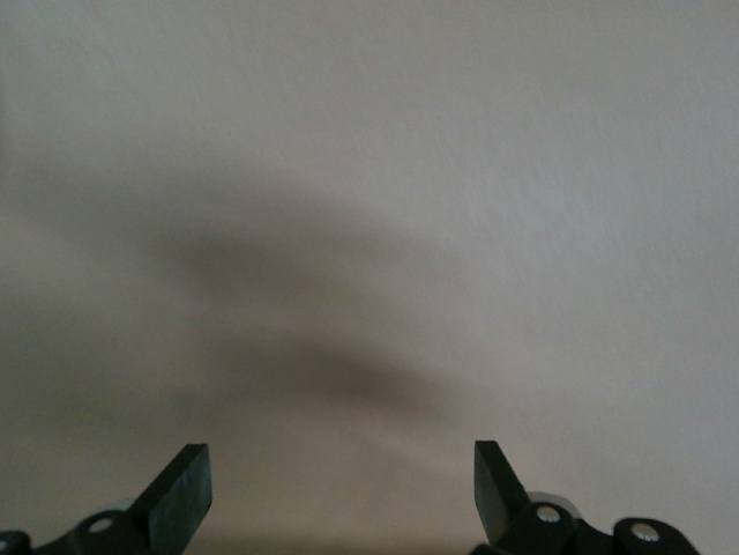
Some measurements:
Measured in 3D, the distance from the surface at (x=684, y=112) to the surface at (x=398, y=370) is 0.177m.
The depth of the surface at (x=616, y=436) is 0.222m.
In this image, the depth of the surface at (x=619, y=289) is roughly 0.212m.
